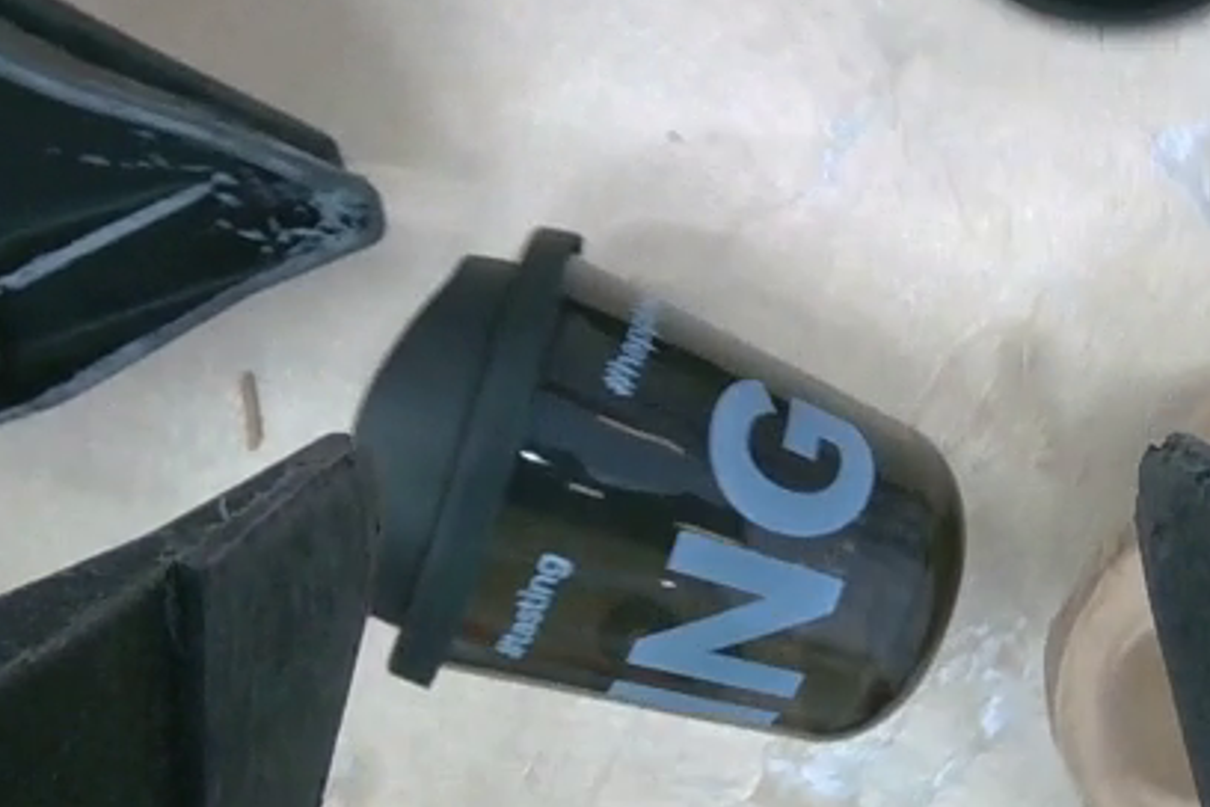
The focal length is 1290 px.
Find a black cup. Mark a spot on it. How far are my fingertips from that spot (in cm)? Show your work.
Where the fingertips would meet: pixel (757, 462), depth ~ 15.0 cm
Black cup: pixel (671, 529), depth ~ 21.1 cm
Ahead = object depth - fingertip depth = 21.1 - 15.0 = 6.1 cm
Right of the fingertips ~ -1.5 cm
Down from the fingertips ~ 1.7 cm
Distance = sqrt(ahead**2 + right**2 + down**2) = sqrt(6.1**2 + (-1.5)**2 + 1.7**2) = 6.5 cm
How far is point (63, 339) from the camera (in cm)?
22.5
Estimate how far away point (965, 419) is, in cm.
28.9
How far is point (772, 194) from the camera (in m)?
0.282
